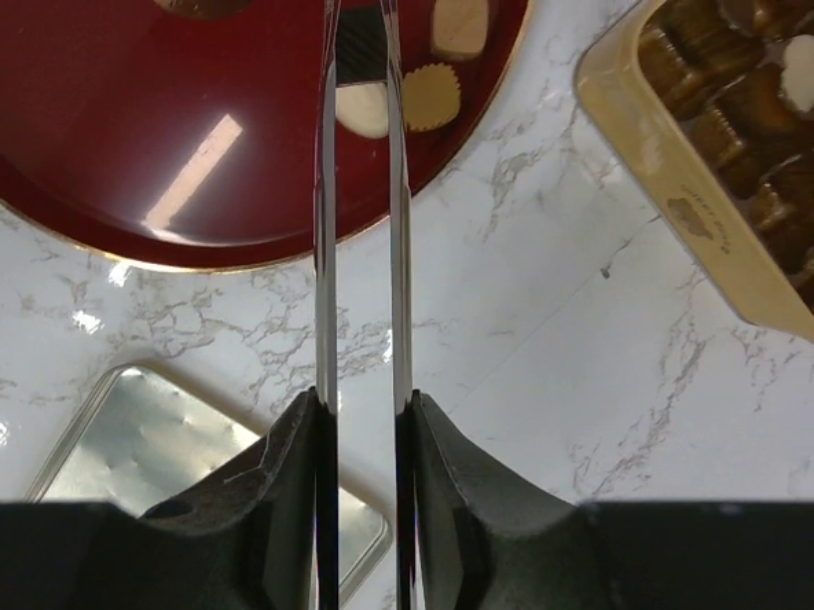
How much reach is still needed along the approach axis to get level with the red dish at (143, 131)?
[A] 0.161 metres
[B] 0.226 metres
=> [A]
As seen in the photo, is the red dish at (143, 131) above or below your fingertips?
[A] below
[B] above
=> [B]
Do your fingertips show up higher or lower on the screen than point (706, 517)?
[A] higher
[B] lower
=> [A]
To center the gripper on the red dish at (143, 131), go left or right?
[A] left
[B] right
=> [A]
